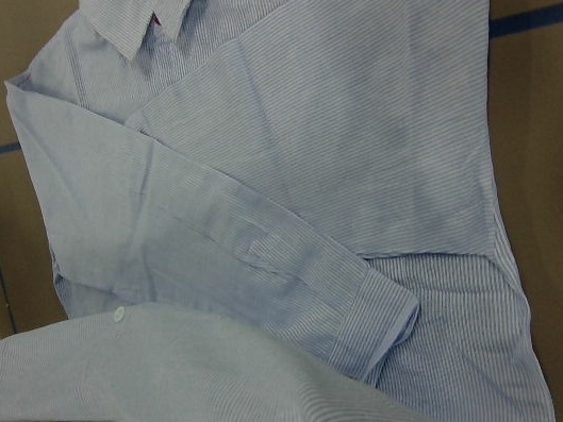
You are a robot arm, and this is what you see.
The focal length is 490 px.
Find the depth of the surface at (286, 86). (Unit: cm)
36.8
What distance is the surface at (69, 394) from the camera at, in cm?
31.2
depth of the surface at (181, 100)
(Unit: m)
0.434
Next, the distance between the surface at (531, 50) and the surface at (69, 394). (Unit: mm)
347
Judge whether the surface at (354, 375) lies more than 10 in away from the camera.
yes
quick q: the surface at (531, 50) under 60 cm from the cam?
yes
